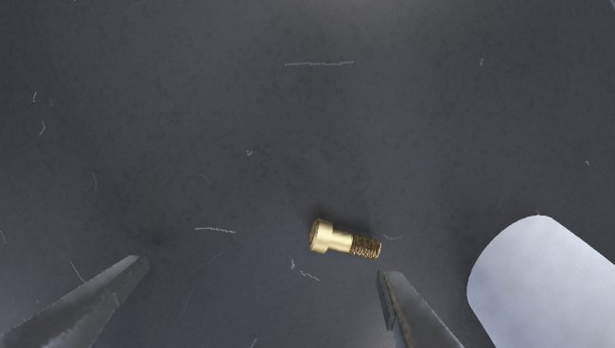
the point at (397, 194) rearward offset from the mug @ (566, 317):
1.8 inches
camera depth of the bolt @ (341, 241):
4.7 inches
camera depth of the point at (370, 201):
4.9 inches
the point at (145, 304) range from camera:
5.6 inches
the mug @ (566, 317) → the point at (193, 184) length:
5.8 inches
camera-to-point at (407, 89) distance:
4.4 inches
